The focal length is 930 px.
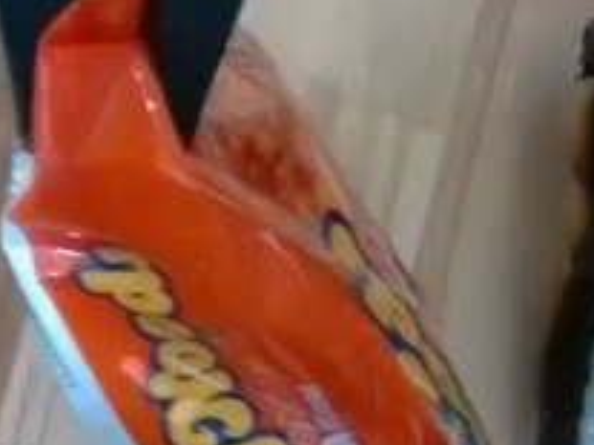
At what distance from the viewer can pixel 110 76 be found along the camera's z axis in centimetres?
8.7

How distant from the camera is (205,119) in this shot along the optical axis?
0.101m

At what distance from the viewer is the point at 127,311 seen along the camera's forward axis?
3.74 inches

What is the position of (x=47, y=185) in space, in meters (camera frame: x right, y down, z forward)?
(-0.024, -0.004, 0.088)

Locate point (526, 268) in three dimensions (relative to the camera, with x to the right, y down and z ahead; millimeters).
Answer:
(57, 12, 248)

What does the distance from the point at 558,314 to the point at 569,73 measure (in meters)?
0.062

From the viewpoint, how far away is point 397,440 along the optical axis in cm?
10.9

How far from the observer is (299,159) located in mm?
124

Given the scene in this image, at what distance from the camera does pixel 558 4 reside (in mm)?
256

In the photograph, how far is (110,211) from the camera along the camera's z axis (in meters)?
0.091

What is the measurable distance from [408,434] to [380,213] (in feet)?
0.384

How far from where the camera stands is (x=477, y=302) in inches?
9.40

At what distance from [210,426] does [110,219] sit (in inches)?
1.02

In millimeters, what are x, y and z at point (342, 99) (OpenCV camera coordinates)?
(9, -27, 219)

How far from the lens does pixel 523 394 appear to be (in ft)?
0.807
